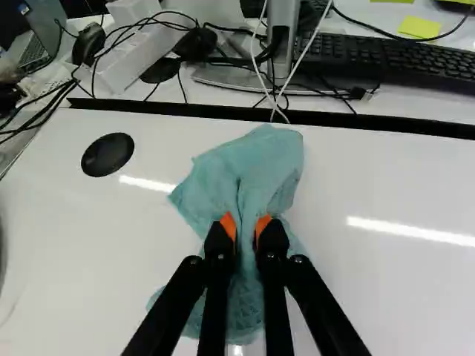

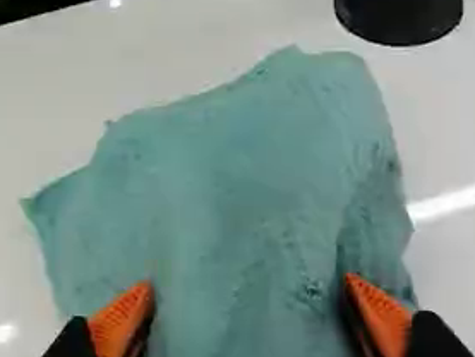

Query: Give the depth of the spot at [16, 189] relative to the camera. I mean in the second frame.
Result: Roughly 246 mm from the viewpoint.
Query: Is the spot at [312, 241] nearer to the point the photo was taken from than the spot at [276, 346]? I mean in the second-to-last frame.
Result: Nope
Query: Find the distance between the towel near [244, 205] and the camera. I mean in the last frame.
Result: Roughly 184 mm.
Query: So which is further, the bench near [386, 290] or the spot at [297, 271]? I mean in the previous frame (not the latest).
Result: The bench near [386, 290] sits farther back.
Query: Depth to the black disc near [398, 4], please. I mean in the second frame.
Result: It's about 305 mm away.
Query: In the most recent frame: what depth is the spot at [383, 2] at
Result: 307 mm or so.
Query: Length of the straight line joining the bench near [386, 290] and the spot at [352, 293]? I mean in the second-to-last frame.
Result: 34 mm
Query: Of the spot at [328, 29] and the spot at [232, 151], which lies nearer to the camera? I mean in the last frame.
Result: That's the spot at [232, 151].
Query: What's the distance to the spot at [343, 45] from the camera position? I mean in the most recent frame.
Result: Somewhere near 290 mm.
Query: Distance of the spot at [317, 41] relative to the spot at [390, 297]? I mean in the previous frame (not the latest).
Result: Roughly 405 mm.
